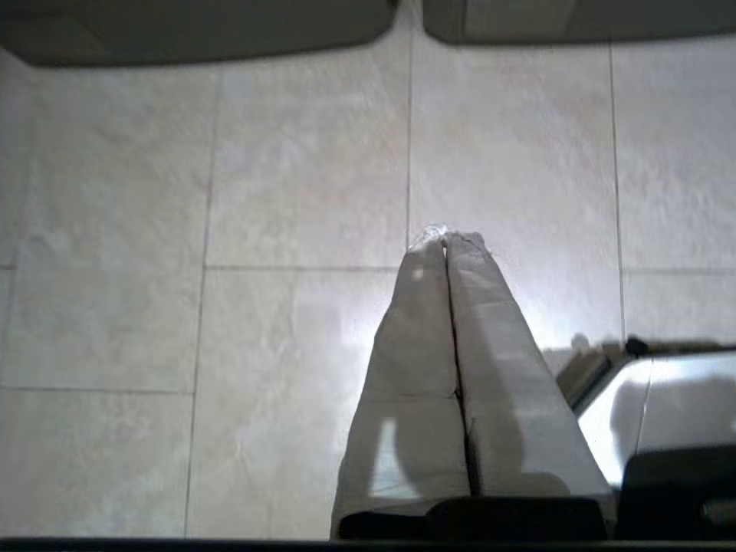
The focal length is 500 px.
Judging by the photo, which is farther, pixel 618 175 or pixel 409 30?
pixel 409 30

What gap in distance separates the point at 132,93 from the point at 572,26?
0.785 meters

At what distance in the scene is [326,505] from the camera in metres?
0.790

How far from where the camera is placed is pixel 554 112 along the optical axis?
0.819 meters

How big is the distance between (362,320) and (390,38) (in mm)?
498

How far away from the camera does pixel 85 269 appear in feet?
3.013

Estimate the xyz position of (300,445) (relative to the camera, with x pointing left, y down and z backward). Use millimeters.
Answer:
(108, 270, -802)

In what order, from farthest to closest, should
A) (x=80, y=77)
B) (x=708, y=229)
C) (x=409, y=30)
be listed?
(x=80, y=77) → (x=409, y=30) → (x=708, y=229)

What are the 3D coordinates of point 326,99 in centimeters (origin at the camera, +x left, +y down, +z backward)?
(7.3, -31.3, -88.9)

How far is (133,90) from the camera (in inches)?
37.49

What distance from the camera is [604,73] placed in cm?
81.8

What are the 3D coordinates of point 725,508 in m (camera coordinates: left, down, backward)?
(-0.360, 0.235, -0.474)

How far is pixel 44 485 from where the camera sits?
0.860 m

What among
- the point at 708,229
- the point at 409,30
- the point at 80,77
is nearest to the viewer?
the point at 708,229

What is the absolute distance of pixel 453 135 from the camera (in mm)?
838

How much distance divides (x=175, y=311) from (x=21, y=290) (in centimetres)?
30.1

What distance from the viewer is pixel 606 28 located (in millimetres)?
779

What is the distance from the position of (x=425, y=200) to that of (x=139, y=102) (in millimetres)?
566

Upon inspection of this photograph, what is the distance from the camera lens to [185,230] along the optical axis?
89.6 cm

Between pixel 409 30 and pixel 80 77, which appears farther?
pixel 80 77

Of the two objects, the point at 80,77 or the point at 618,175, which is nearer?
the point at 618,175

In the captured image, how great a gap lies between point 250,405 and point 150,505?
0.756 feet

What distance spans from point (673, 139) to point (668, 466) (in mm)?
551
